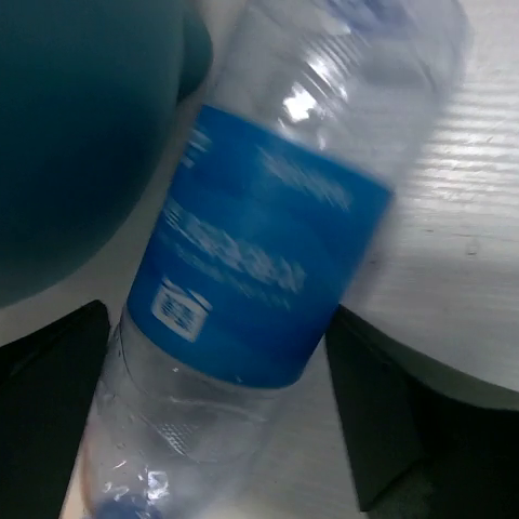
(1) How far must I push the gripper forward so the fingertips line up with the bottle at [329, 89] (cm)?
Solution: 3.0
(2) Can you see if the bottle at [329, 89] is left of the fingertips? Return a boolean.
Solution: false
